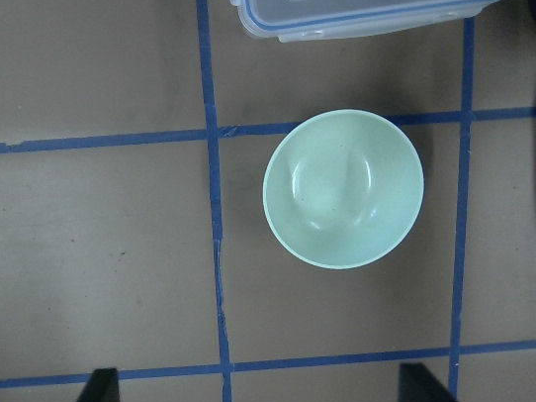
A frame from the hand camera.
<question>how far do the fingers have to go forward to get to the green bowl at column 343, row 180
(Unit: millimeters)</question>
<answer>287 millimeters</answer>
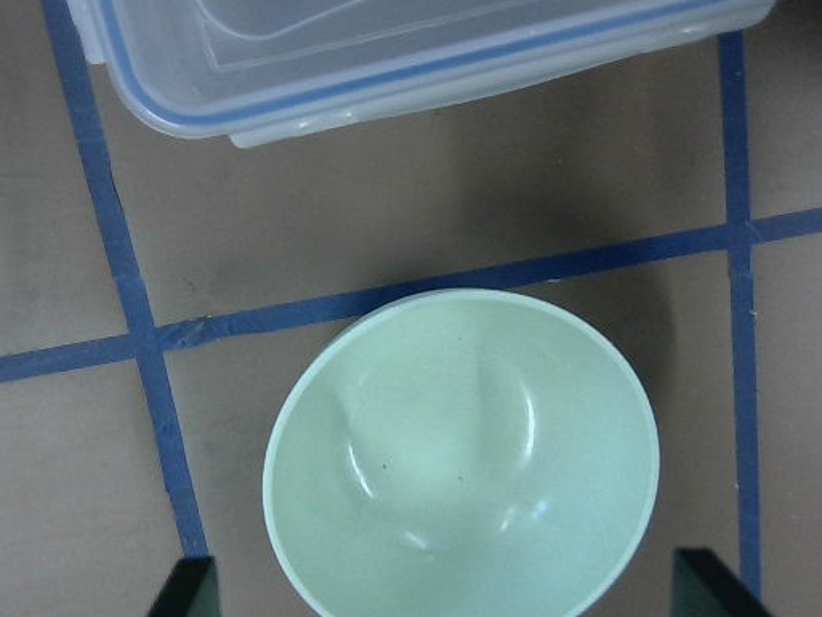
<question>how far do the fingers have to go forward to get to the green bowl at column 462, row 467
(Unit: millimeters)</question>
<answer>148 millimeters</answer>
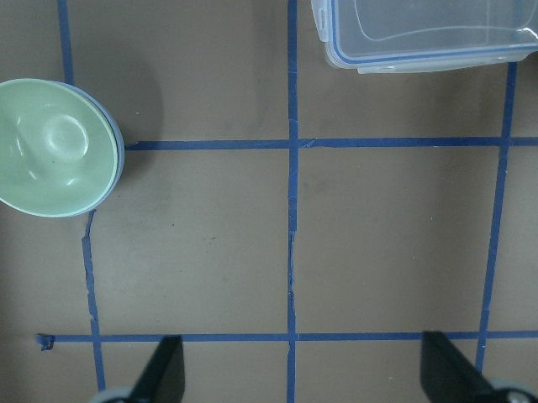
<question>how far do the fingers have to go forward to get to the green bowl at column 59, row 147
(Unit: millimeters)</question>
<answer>285 millimeters</answer>
